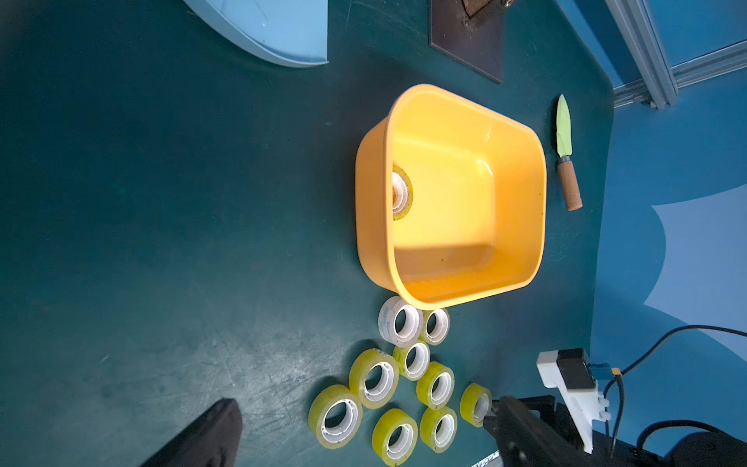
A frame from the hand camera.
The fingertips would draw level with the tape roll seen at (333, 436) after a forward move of 69 mm.
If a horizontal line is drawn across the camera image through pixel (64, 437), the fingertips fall above it.
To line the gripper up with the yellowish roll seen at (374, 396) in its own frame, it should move 6 mm to the right and 140 mm down.
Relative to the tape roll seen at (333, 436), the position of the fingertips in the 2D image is higher.
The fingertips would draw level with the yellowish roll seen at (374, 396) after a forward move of 100 mm.
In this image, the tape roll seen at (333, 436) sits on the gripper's left.
